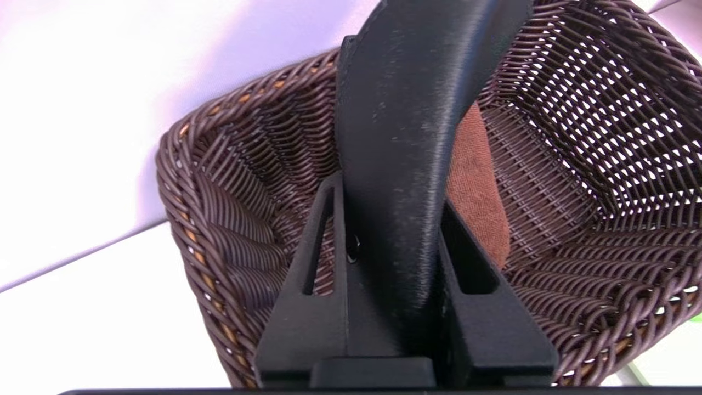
Give me the depth of the spot at pixel (584,285). (in centimetres) Answer in a sentence. It's roughly 20 centimeters from the lens.
What is the Euclidean distance between the spot at pixel (151,190) and the spot at pixel (172,187) (centimetres)? Tell me briefly. Best guess: 9 centimeters.
Find the depth of the spot at pixel (156,338). (in centimetres) Answer in a sentence. The camera is 24 centimeters from the spot at pixel (156,338).
Does the spot at pixel (151,190) appear closer to the camera than the spot at pixel (306,40) in this picture? Answer yes or no. No.
Looking at this photo, is the spot at pixel (82,292) or the spot at pixel (172,187) farther from where the picture was taken? Answer in a sentence. It would be the spot at pixel (82,292).
